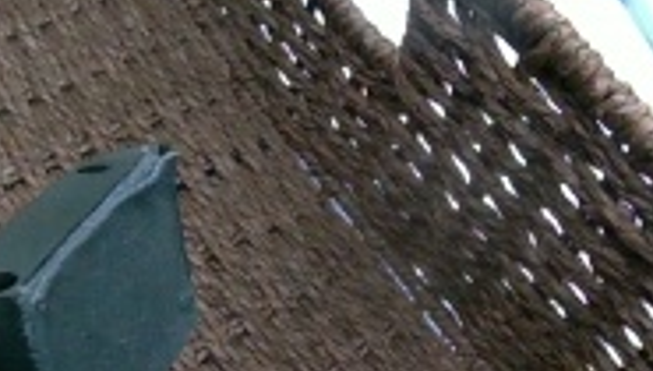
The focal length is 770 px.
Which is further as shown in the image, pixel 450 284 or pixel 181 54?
pixel 181 54

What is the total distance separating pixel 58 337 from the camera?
0.258 feet

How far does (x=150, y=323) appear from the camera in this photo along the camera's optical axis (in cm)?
10.0

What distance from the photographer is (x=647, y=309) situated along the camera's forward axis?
0.15 metres

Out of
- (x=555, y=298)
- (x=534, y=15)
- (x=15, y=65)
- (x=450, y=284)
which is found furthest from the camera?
(x=15, y=65)

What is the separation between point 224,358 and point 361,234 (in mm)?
58

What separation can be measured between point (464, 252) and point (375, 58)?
2.20 inches

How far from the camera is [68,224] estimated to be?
87mm

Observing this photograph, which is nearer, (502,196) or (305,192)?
(502,196)

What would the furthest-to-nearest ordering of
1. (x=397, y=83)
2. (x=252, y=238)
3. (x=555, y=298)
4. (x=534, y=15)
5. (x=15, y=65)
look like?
(x=15, y=65) > (x=252, y=238) > (x=397, y=83) > (x=555, y=298) > (x=534, y=15)

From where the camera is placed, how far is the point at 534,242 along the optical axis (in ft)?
0.56

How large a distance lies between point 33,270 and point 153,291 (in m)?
0.02

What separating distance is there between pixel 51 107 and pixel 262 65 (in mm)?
69

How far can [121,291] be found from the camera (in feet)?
0.30

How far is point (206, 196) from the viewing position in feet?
0.81

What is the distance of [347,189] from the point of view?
0.24 m

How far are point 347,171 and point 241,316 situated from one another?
0.177 feet

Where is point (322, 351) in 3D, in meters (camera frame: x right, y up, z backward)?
(-0.001, -0.049, -0.224)

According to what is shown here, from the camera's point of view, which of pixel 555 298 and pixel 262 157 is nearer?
pixel 555 298

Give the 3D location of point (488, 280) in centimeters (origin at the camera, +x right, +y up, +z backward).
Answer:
(4.3, -2.5, -19.7)

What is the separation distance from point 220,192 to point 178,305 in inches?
5.51

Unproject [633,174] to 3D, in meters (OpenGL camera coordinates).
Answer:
(0.056, 0.002, -0.135)

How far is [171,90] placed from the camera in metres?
0.27
